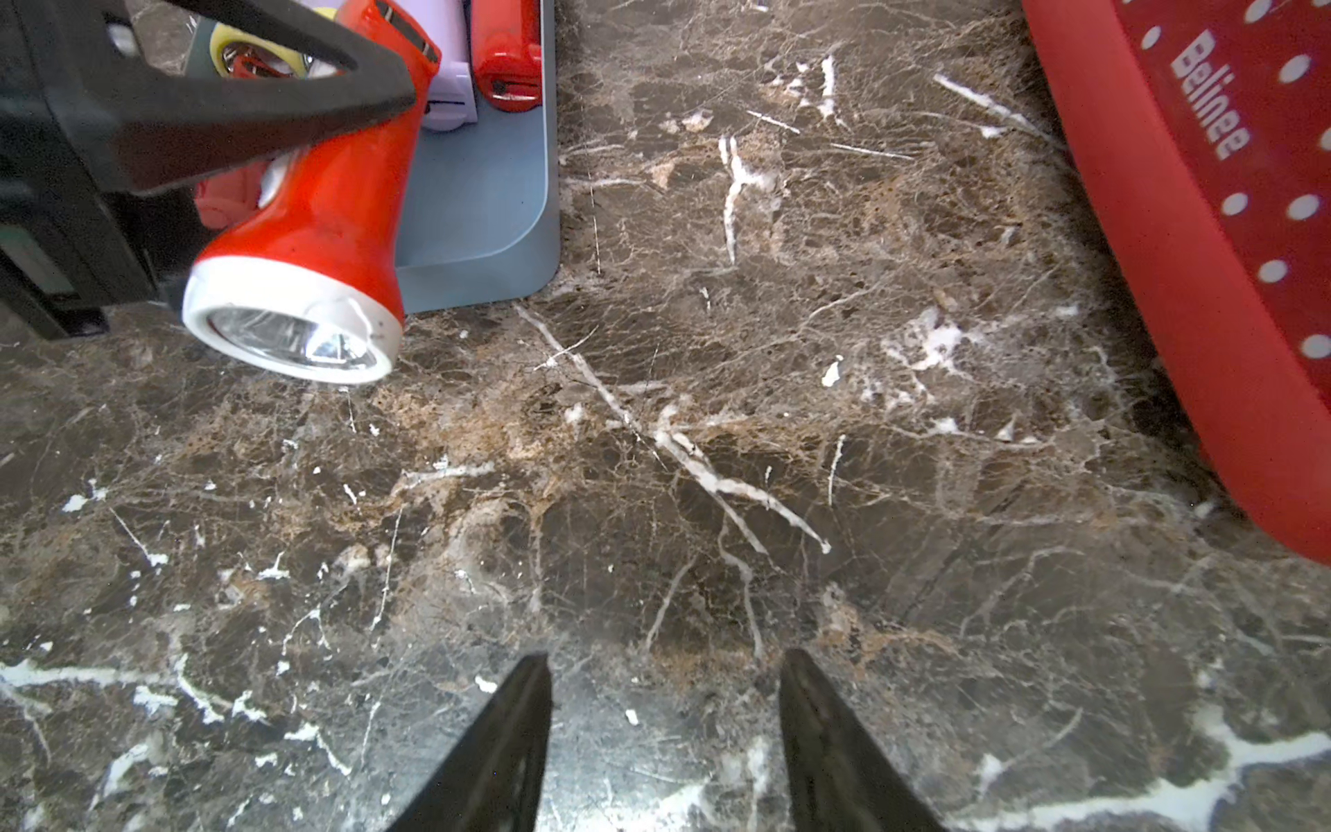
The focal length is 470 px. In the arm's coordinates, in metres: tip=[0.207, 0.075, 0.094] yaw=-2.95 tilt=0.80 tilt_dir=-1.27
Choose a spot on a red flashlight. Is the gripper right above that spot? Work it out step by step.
Red flashlight: pixel (293, 299)
Going straight down, the gripper lands at: (692, 637)
Gap right in the picture ≈ -0.090 m
Gap up in the picture ≈ 0.078 m
Picture right, in the arm's axes = (cos(yaw), sin(yaw)) = (cos(-2.95), sin(-2.95)) = (-0.982, -0.190)
Picture up, in the arm's axes = (-sin(yaw), cos(yaw)) = (0.190, -0.982)
Move = gap right × picture right + gap up × picture up = -0.090 × (-0.982, -0.190) + 0.078 × (0.190, -0.982) = (0.103, -0.059) m
Goal = tip + move = (0.207, 0.075) + (0.103, -0.059) = (0.310, 0.016) m
Length of the move = √(0.103² + (-0.059)²) = 0.119 m
Lined up (within 0.02 m)? 0.119 ≥ 0.02, so no
